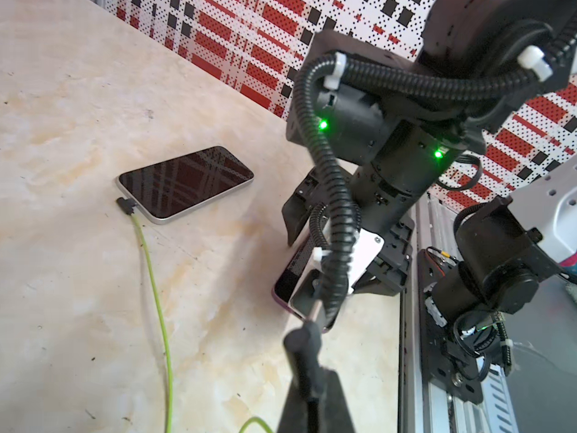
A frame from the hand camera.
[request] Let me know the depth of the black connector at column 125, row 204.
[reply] 11.8 in.
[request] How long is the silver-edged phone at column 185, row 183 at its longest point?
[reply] 6.0 in.
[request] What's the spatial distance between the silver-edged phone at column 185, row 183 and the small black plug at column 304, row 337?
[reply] 12.4 in.
